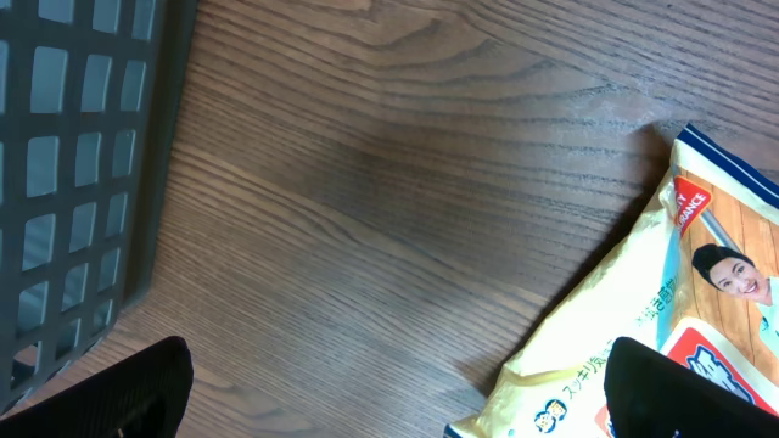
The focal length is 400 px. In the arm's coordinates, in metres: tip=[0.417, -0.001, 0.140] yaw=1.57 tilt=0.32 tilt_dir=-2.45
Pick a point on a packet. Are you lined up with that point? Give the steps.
Packet: pixel (679, 291)
Spot straight below the gripper: (440, 226)
Error right in the picture ≈ 0.122 m
Error up in the picture ≈ -0.021 m
Picture right, in the arm's axes = (cos(yaw), sin(yaw)) = (cos(1.57), sin(1.57)) = (0.001, 1.000)
Picture up, in the arm's axes = (-sin(yaw), cos(yaw)) = (-1.000, 0.001)
Move = error right × picture right + error up × picture up = 0.122 × (0.001, 1.000) + (-0.021) × (-1.000, 0.001) = (0.021, 0.122) m
Goal = tip + move = (0.417, -0.001) + (0.021, 0.122) = (0.438, 0.121) m
Length of the move = √(0.021² + 0.122²) = 0.124 m
Lined up (within 0.02 m)? 0.124 ≥ 0.02, so no
